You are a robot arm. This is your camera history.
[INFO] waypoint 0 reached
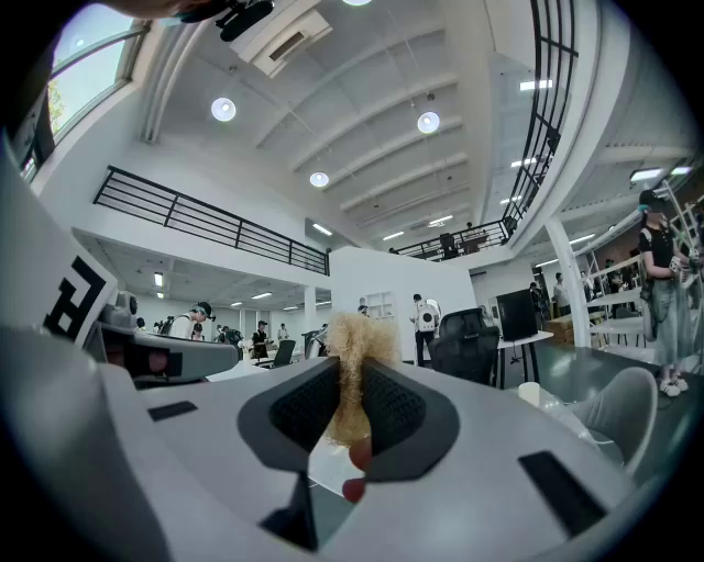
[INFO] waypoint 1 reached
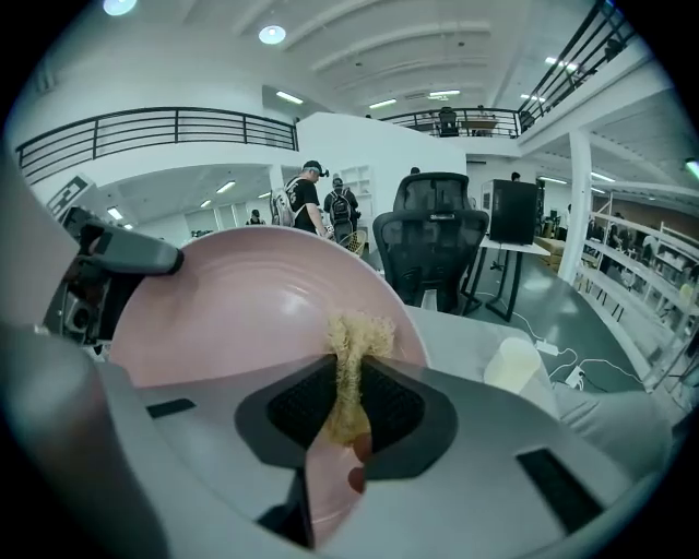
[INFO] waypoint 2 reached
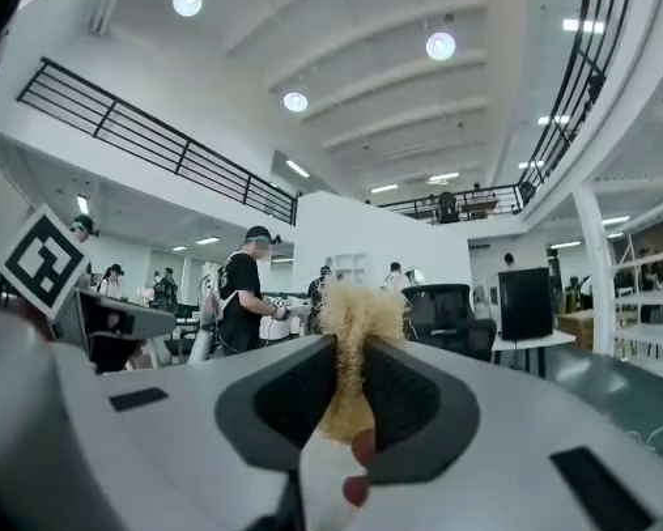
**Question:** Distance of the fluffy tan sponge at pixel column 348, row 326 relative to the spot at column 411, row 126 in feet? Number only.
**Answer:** 20.8

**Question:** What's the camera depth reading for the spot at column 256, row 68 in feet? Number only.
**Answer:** 10.8

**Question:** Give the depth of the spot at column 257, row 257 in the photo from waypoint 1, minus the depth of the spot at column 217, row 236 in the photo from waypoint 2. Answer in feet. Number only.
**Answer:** -13.6

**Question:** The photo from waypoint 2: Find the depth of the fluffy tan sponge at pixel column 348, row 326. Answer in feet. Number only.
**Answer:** 0.4

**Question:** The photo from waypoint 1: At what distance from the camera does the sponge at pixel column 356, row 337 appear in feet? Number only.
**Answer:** 0.4

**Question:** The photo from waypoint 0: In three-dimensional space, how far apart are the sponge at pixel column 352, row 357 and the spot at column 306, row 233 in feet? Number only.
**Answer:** 19.3

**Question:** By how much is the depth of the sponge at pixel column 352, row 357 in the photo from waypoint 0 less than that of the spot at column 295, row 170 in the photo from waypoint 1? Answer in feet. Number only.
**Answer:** 12.6

